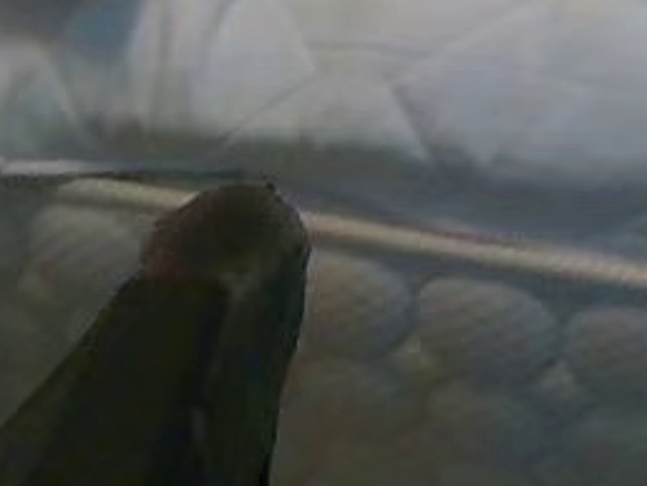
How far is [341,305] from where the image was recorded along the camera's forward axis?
481 mm

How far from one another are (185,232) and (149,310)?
16 mm

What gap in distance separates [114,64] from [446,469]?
10.15 inches

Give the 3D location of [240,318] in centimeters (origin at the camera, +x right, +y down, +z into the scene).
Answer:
(-0.6, 0.5, 7.5)

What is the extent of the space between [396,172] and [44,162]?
17.4 centimetres

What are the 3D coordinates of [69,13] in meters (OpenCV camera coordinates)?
(-0.120, -0.109, 0.491)

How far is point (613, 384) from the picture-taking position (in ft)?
1.47

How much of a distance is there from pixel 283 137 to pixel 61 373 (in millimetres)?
387

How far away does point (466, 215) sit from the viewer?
0.44 meters

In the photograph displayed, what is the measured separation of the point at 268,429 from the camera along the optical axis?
9.1cm

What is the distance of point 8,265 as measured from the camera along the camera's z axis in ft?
1.79

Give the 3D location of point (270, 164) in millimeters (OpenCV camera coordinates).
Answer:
(-23, -35, 464)

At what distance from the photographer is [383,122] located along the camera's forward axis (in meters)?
0.44

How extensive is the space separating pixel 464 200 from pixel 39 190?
20.8cm

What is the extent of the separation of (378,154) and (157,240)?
354 millimetres

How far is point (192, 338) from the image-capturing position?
72 mm

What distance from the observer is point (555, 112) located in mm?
417

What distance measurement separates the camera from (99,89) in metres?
0.48
